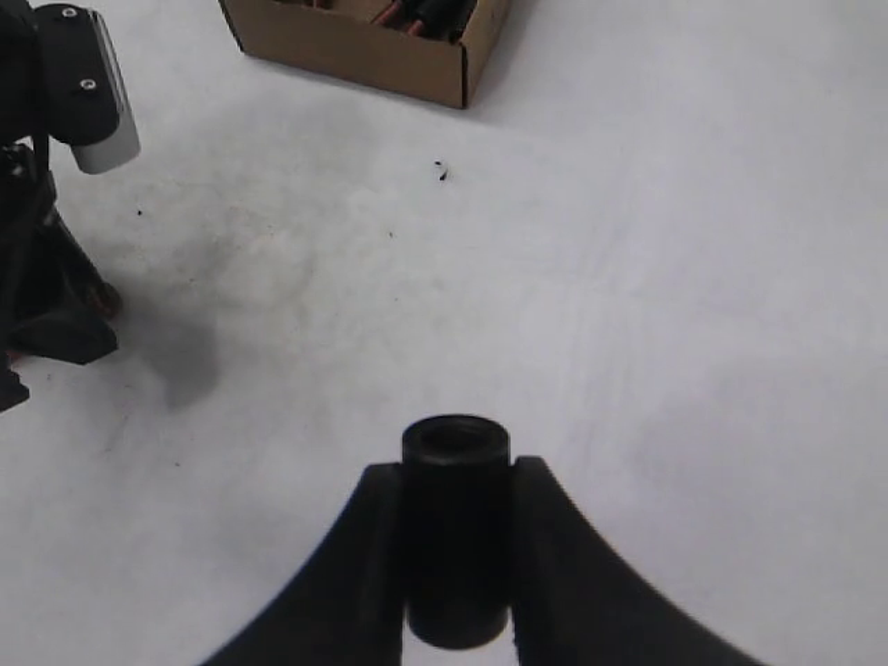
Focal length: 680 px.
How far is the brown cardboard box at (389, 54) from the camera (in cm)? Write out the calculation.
Actual size ~ 14.6 cm
Endpoints: (247, 54), (489, 54)
Size in the image = 489 - 247 = 242 px
Depth = focal length * actual size / size in the image = 680 * 14.6 / 242 = 41.0 cm
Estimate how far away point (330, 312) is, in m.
0.35
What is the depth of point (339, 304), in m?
0.35
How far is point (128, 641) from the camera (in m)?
0.29
